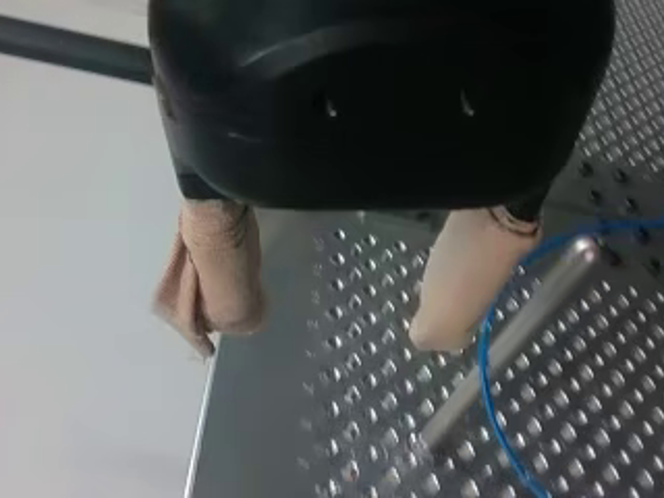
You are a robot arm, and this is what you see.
<question>the spot at pixel x=129, y=113 vs the metal post seen at x=509, y=343, which is further away</question>
<answer>The spot at pixel x=129, y=113.</answer>
<question>Range to the spot at pixel x=272, y=409? Roughly is fine. Don't use digits.</question>
<answer>Twelve inches.</answer>
<question>How far apart, point to point, are the metal post seen at x=509, y=343 and the spot at pixel x=650, y=413? Roughly is fine. Don't use digits.</question>
<answer>Seven inches.</answer>
<question>Depth to the spot at pixel x=301, y=353, please. Roughly is fine. Don't use digits.</question>
<answer>Thirteen inches.</answer>
<question>Camera-to-spot at pixel x=650, y=413 range? Roughly is fine. Don't use digits.</question>
<answer>Fourteen inches.</answer>
<question>How far back from the lens is the spot at pixel x=552, y=364? Roughly is fine. Don't use digits.</question>
<answer>Fifteen inches.</answer>
<question>What's the distance to the spot at pixel x=316, y=293 from the camera position? Roughly is fine. Don't use digits.</question>
<answer>Fourteen inches.</answer>
<question>Estimate the camera's range to the spot at pixel x=405, y=272. Roughly is fine. Don't use digits.</question>
<answer>Fifteen inches.</answer>
